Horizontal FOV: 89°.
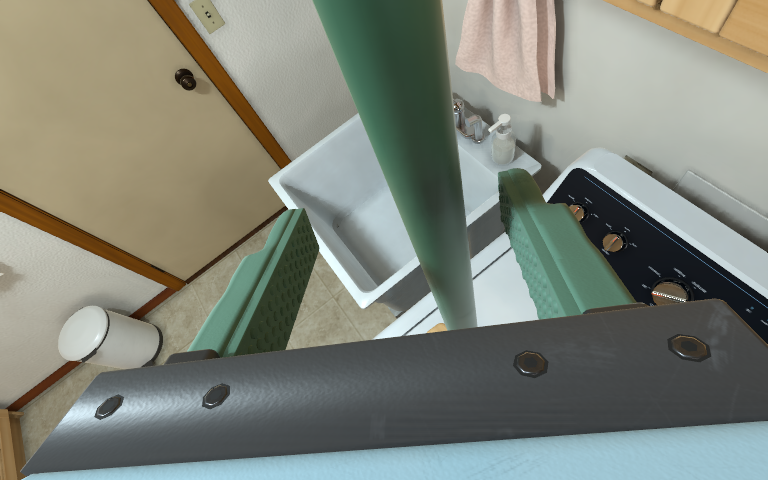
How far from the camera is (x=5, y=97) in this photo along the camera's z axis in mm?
1213

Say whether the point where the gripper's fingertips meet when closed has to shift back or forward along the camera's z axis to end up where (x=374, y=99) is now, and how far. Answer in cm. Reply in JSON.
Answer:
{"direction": "back", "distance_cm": 7.5}

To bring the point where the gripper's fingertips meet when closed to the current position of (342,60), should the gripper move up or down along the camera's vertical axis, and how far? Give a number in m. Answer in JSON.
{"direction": "up", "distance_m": 0.022}

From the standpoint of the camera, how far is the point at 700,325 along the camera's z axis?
5.6cm

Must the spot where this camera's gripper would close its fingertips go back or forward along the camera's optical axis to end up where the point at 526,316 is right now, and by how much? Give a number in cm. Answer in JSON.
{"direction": "forward", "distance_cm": 66.5}

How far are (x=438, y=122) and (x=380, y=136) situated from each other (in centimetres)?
1.3

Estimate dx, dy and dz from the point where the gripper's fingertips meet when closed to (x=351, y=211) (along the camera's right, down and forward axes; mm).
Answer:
(-139, -105, 1445)

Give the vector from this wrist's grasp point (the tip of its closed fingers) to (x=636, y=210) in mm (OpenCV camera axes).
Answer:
(465, -44, 582)

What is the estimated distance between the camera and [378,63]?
68mm

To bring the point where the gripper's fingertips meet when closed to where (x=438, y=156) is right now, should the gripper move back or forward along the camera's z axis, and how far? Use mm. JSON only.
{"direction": "back", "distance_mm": 58}

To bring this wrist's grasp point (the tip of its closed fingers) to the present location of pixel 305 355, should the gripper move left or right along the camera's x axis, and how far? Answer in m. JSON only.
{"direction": "left", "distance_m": 0.021}

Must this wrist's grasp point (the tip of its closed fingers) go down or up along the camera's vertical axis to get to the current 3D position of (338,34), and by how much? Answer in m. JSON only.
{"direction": "up", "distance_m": 0.024}

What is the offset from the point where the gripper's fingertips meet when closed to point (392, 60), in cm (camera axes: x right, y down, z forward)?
(-0.6, -2.0, -8.4)

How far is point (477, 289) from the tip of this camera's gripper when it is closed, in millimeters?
750

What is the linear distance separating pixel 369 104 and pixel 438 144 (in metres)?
0.021

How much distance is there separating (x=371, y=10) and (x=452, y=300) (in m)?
0.151

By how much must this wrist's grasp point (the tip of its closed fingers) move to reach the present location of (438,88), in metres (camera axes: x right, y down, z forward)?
(0.004, -0.020, -0.074)

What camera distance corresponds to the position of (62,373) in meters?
2.115

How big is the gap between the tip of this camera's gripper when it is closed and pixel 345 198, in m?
1.414

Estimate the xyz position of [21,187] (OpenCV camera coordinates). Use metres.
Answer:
(-1.298, -0.188, 1.407)
